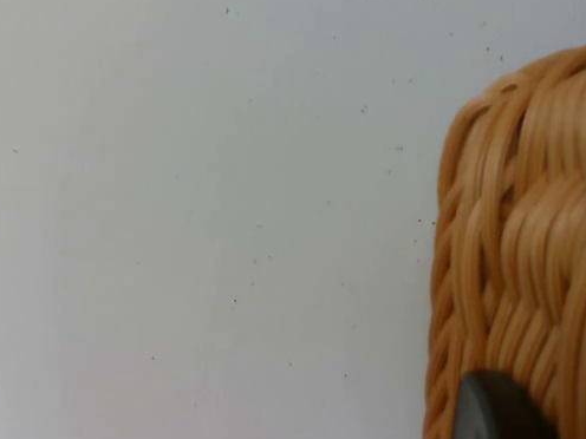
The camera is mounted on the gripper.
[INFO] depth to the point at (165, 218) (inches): 8.1
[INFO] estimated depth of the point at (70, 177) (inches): 7.6
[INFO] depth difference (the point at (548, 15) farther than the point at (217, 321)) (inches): 1.8
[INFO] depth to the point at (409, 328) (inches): 9.7
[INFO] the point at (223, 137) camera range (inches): 8.3
